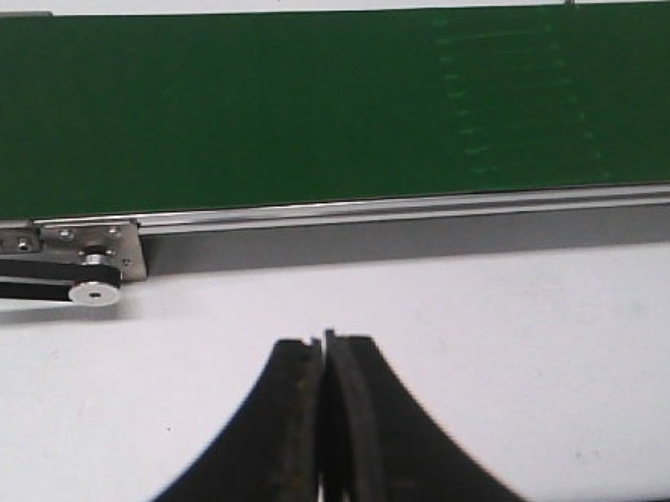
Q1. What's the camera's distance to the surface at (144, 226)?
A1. Approximately 0.398 meters

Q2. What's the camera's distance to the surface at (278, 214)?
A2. Approximately 0.403 meters

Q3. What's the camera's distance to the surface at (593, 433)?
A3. Approximately 0.427 meters

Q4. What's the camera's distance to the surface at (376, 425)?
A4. Approximately 0.091 meters

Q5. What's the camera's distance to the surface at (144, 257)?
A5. Approximately 0.435 meters

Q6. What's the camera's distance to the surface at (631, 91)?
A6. Approximately 0.461 meters

